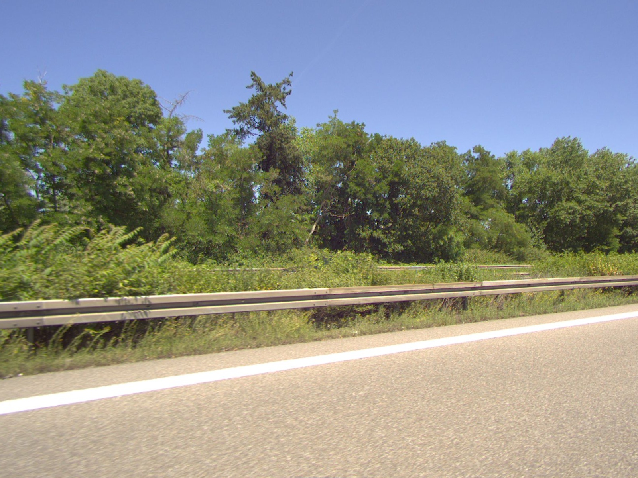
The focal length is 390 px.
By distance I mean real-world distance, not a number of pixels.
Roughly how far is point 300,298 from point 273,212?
28.6 meters

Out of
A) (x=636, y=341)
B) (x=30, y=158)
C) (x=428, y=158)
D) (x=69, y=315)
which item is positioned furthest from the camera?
(x=428, y=158)

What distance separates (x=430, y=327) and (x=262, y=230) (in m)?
37.5

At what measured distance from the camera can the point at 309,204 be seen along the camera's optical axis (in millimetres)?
49359

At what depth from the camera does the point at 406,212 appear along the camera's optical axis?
43.4m

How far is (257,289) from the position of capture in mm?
7129

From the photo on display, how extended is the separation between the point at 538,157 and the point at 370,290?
73478mm

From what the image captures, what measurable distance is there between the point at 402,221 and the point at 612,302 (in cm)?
2865

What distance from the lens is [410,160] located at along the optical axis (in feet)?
131

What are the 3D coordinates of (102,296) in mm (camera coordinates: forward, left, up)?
(5066, 2775, -708)

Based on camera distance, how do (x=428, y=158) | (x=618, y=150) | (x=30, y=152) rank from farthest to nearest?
(x=618, y=150)
(x=428, y=158)
(x=30, y=152)

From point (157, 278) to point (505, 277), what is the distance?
906 cm

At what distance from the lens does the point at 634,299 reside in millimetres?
11020

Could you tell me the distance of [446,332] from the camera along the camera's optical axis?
6.54 metres

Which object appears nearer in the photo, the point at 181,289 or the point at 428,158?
the point at 181,289

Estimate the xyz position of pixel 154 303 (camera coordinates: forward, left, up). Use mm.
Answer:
(5412, 2262, -849)

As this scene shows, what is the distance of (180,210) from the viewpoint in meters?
30.3

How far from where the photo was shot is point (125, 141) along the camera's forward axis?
28.7m

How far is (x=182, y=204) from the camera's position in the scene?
31854mm

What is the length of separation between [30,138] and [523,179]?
192ft

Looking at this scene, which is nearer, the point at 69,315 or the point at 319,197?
the point at 69,315

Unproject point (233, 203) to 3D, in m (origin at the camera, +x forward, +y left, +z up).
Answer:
(34.97, 7.60, 3.00)

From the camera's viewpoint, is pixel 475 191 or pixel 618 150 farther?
pixel 618 150
